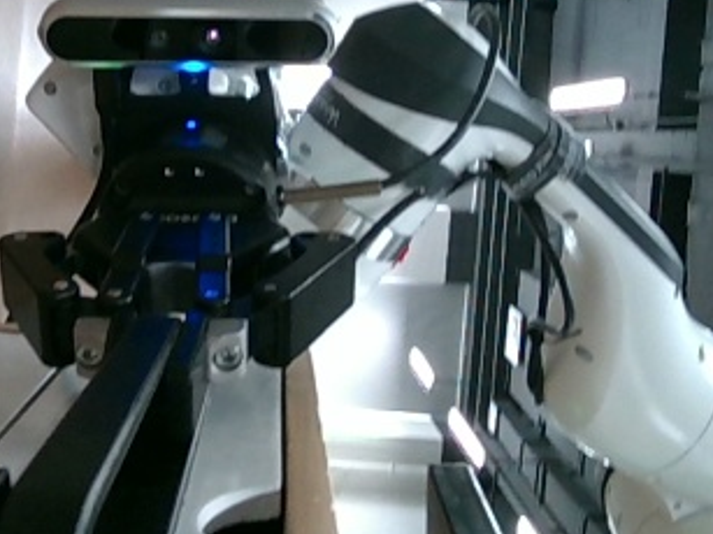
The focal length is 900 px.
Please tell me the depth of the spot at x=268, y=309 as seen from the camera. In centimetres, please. Maybe 30 centimetres.
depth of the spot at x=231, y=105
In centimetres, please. The depth is 38 centimetres.
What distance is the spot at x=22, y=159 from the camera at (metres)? Approximately 0.65 metres.
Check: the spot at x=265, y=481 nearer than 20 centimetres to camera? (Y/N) N
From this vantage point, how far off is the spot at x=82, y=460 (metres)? Looks like 0.16 metres.
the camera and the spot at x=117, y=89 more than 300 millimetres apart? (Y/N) Y
